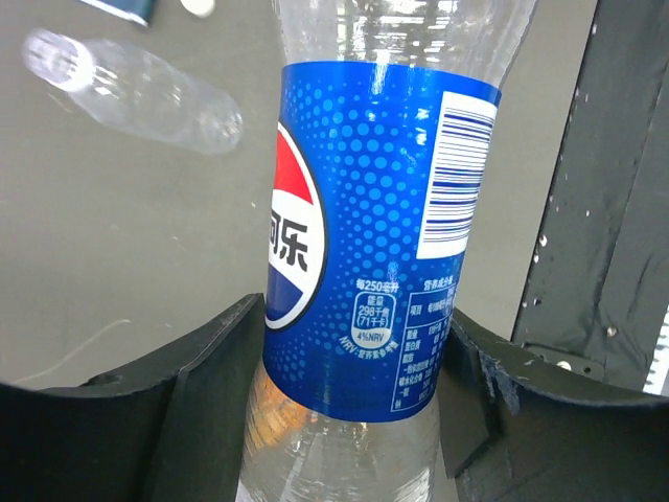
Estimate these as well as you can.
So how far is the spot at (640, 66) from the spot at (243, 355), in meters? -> 0.404 meters
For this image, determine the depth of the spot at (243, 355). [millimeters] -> 110 millimeters
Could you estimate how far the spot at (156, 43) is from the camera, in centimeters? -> 45.5 centimeters
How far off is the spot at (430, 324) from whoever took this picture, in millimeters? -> 91 millimeters
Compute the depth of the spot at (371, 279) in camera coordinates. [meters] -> 0.083 meters
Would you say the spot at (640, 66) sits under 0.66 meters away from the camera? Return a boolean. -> true
